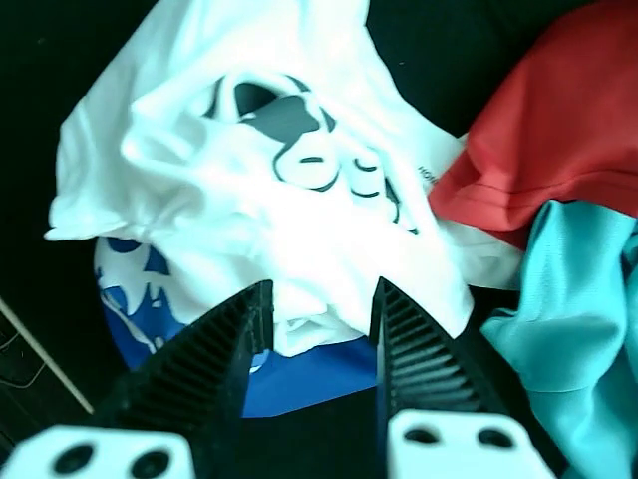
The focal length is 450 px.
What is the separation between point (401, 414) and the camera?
81mm

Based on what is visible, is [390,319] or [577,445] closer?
[390,319]

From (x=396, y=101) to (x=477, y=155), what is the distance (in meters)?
0.049

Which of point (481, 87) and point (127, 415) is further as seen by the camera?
point (481, 87)

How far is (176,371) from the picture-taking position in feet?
0.305

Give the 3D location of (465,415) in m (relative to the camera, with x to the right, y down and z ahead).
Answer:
(0.028, 0.032, 0.080)

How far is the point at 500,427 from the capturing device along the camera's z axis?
0.077m

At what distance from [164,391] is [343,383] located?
0.562ft

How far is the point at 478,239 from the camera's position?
0.238 meters

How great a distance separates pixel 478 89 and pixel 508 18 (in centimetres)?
3.7

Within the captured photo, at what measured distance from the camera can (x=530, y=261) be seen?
22.5 cm

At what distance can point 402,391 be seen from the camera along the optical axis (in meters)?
0.089

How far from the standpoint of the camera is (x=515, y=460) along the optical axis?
0.232 feet

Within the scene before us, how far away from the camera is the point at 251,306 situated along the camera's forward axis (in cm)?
11.9

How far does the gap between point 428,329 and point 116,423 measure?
0.217ft

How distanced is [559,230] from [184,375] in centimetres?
20.1

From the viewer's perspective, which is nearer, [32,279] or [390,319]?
[390,319]

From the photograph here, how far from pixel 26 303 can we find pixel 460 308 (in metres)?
0.248

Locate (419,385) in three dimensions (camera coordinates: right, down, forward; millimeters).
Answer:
(22, 30, 90)

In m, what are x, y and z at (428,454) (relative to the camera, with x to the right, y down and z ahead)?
(0.019, 0.035, 0.072)

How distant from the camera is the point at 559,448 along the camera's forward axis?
0.790 ft
